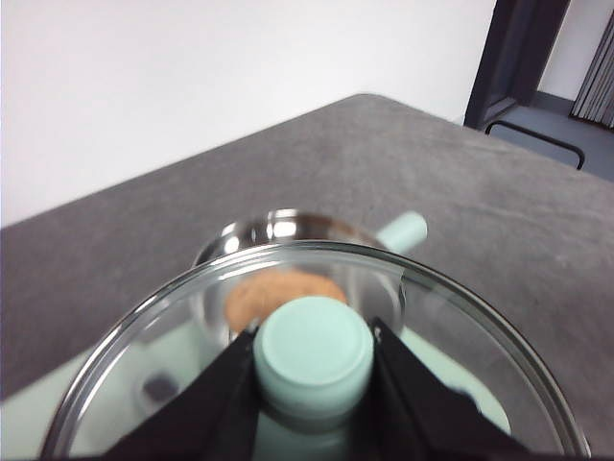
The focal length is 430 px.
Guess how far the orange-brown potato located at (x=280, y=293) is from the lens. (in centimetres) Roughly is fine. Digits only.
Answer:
18
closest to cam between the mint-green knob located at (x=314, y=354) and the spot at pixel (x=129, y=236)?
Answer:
mint-green knob located at (x=314, y=354)
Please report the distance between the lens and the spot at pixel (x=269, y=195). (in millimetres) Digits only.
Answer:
642
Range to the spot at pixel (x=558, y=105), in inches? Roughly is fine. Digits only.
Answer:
122
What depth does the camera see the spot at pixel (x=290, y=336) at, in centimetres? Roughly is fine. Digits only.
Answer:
11
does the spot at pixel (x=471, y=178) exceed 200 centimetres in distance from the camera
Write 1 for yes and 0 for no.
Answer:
0
